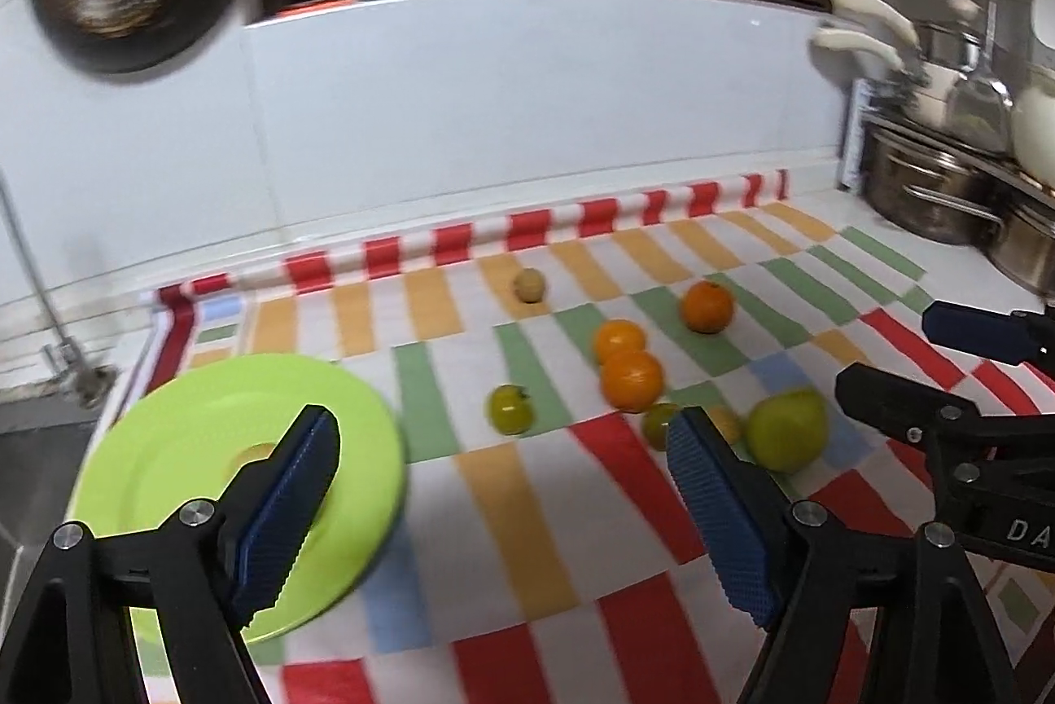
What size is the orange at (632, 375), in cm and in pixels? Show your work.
True size ≈ 3.7 cm
Edges: (632, 350), (632, 412)
Size in the image = 412 − 350 = 62 px
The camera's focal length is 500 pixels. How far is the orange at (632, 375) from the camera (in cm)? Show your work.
Distance from the camera = focal length × true size / size in the image = 500 × 3.7 / 62 = 29.8 cm
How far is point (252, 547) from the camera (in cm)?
6.6
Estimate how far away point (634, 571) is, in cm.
20.3
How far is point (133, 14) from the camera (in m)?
0.265
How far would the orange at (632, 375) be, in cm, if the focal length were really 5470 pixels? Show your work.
Distance from the camera = focal length × true size / size in the image = 5470 × 3.7 / 62 = 326.4 cm
